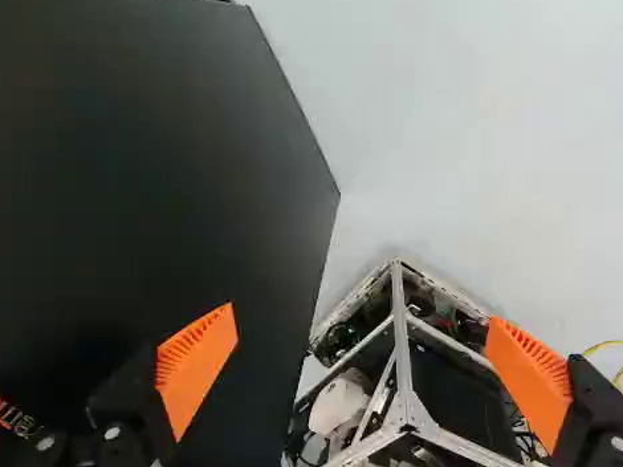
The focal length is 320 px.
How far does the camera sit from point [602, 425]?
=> 93 mm
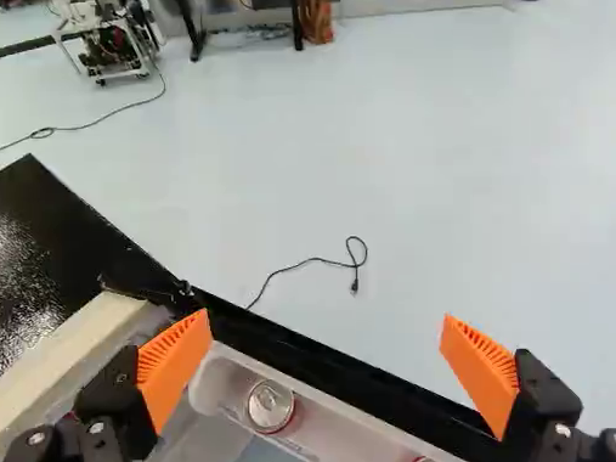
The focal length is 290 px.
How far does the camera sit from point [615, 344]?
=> 943 mm
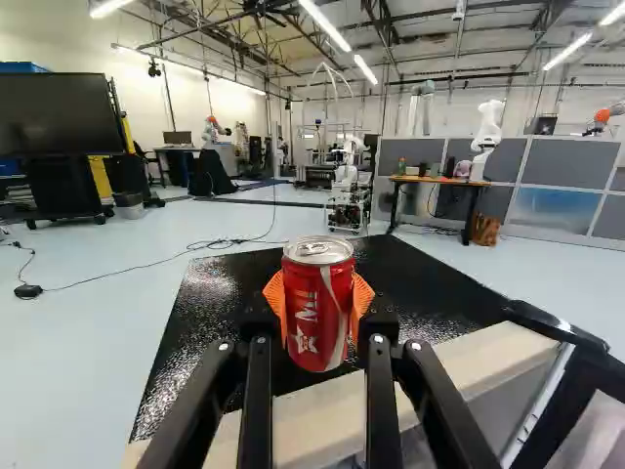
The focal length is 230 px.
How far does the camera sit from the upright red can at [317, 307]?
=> 176 mm
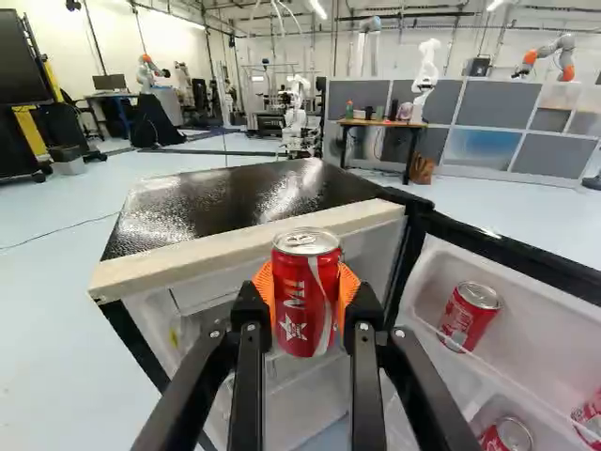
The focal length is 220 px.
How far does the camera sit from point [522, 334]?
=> 302 mm
